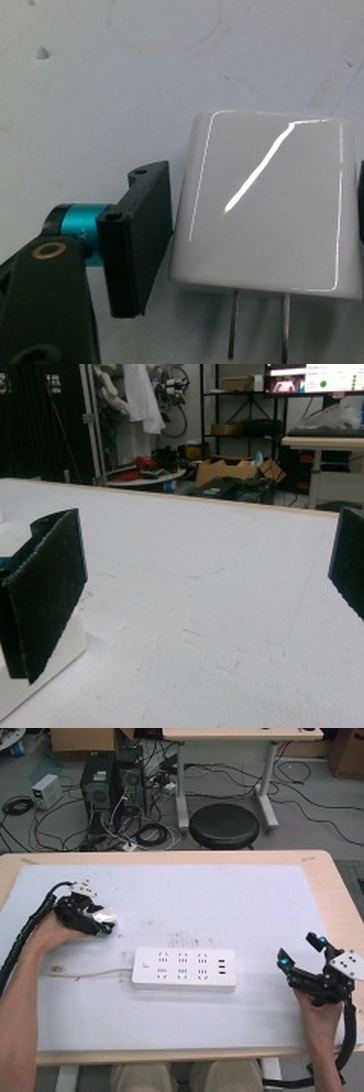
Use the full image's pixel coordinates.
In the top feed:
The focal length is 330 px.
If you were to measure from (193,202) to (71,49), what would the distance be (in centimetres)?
10.5

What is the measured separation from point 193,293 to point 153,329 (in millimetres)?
15

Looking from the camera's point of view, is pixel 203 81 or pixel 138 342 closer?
pixel 138 342

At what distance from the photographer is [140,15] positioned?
0.496ft

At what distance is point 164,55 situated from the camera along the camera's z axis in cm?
14.0

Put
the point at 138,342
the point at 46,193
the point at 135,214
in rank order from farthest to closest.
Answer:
the point at 46,193
the point at 138,342
the point at 135,214

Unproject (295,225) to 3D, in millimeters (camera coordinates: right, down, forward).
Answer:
(26, 10, 72)

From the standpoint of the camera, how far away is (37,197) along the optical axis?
123mm

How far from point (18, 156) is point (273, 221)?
10.0cm

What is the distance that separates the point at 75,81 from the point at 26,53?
27mm

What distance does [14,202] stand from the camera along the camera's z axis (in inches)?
4.88

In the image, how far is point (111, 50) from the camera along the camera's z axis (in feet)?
0.48

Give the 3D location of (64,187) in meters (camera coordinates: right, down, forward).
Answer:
(-0.040, 0.002, 0.123)

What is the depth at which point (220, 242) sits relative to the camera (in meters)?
0.07

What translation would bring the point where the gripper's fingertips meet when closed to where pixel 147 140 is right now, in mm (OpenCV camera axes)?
(-40, -23, 16)

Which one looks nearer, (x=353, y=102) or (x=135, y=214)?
(x=135, y=214)

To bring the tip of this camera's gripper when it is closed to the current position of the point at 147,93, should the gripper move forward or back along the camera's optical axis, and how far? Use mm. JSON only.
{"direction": "forward", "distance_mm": 24}

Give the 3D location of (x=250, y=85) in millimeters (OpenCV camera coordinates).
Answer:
(28, -39, 129)

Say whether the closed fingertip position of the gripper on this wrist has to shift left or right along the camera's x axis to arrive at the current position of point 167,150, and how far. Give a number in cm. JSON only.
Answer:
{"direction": "left", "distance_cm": 3.3}

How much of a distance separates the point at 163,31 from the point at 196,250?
0.358 ft

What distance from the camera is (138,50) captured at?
0.471 ft

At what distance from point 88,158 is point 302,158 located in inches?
3.14

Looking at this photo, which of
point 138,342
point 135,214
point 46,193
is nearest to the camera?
point 135,214

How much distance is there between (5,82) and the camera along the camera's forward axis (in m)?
0.15

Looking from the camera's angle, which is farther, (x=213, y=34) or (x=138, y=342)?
(x=213, y=34)

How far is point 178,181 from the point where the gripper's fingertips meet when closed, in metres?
0.03

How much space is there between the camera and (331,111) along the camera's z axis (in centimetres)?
11.9
